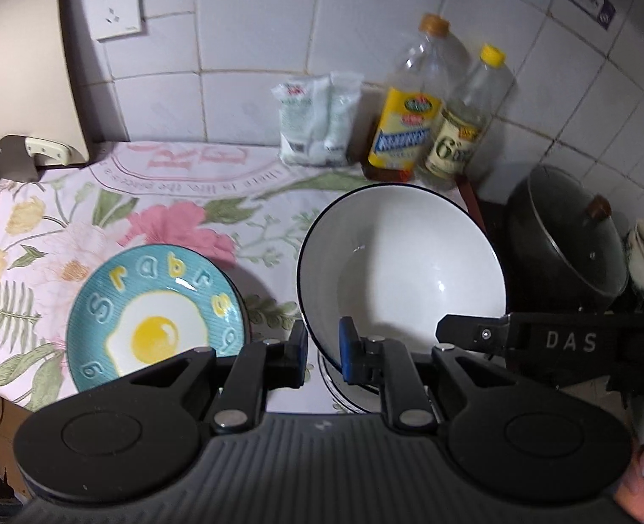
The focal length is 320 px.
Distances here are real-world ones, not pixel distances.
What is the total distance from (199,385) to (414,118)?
40.2 cm

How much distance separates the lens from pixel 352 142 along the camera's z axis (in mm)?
464

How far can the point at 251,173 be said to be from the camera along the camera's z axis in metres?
0.450

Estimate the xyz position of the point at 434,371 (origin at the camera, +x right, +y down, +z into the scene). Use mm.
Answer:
(36, 35, 92)

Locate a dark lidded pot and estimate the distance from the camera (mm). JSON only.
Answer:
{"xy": [569, 241], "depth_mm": 368}

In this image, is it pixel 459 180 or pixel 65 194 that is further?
pixel 459 180

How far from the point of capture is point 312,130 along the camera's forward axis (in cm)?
41.2

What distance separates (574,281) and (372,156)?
1.120 ft

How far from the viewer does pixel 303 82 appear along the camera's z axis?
1.203ft

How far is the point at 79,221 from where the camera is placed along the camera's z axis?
36.5 cm

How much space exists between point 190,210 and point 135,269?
4.81 inches

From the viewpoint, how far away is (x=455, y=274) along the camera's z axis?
0.193 m

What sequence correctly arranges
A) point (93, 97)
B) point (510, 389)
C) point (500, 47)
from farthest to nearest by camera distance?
point (93, 97)
point (500, 47)
point (510, 389)

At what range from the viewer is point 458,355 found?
0.092 m

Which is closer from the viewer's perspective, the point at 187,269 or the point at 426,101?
the point at 187,269

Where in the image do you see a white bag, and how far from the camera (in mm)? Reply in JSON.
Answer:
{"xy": [317, 118], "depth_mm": 404}

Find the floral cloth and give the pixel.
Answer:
(43, 229)

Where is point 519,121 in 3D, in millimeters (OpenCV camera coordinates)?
(334, -234, 420)

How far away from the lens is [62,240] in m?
0.346

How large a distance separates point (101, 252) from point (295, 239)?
0.877ft
